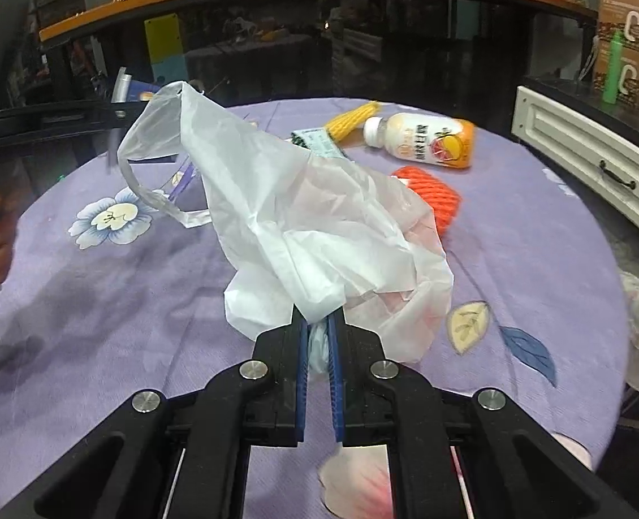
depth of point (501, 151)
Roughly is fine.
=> Roughly 0.43 metres.
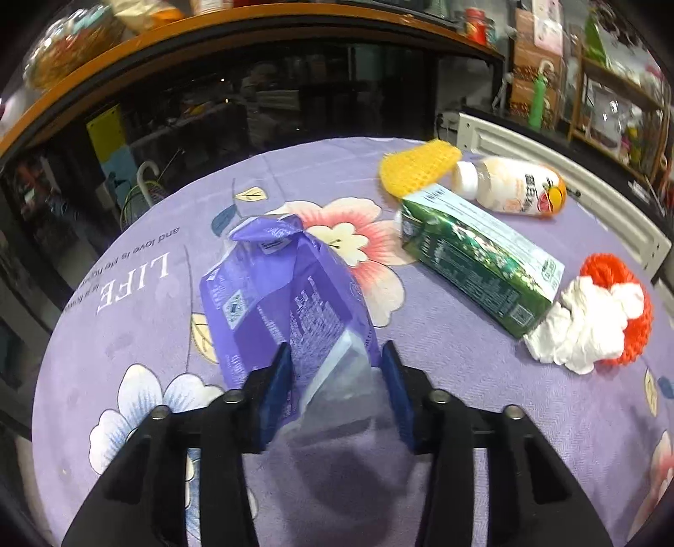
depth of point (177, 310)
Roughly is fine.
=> Roughly 0.18 metres.
